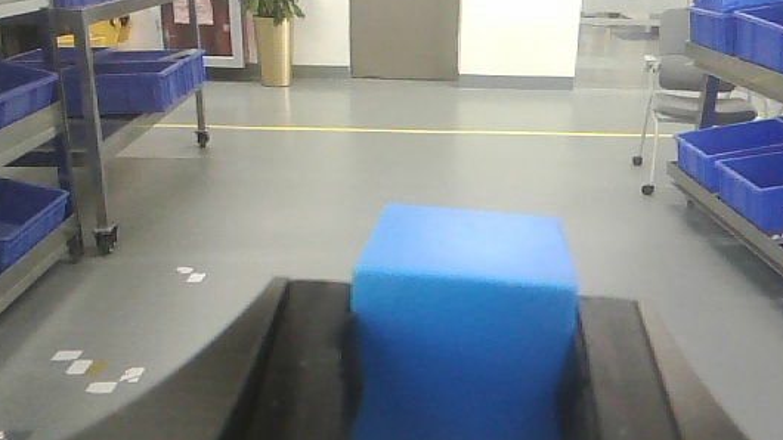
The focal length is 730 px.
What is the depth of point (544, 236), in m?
0.112
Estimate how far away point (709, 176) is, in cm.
272.9
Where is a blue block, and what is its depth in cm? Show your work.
Pixel: (464, 294)
Opposite edges: (358, 331), (567, 350)
Span in pixels = √((567 - 358)² + (350 - 331)²) = 210 px
Actual span ≈ 2.9 cm
Distance from the camera = focal length × actual span / span in pixels = 730 × 2.9 / 210 = 10.1 cm
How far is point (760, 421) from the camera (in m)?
1.810
